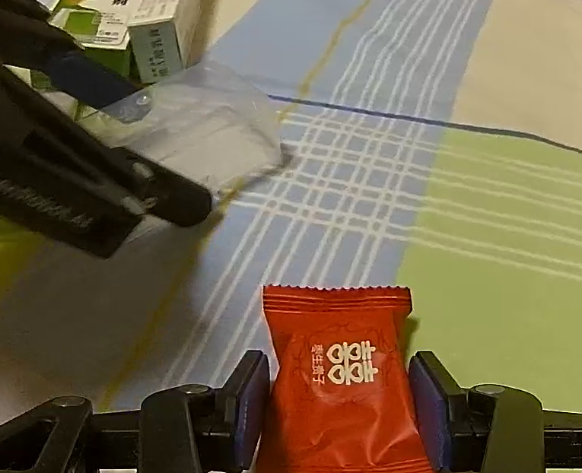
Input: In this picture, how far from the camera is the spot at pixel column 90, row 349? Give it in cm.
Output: About 19.3 cm.
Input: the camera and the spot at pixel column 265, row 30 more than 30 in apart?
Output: no
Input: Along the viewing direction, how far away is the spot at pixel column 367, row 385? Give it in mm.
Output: It's about 135 mm away.
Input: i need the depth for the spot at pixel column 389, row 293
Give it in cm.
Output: Estimated at 15.7 cm.
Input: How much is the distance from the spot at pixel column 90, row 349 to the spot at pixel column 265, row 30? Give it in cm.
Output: That's roughly 21.7 cm.
